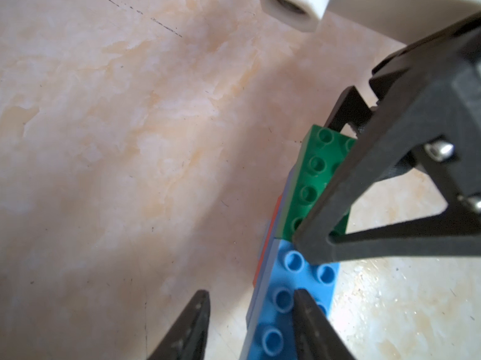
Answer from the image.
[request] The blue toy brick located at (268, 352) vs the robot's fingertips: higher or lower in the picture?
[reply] lower
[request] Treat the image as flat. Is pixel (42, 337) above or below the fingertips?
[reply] below
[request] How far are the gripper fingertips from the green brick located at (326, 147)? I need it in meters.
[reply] ~0.083 meters
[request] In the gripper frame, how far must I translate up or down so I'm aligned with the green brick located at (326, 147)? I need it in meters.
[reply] up: 0.052 meters
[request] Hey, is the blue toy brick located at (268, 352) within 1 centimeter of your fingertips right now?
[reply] no
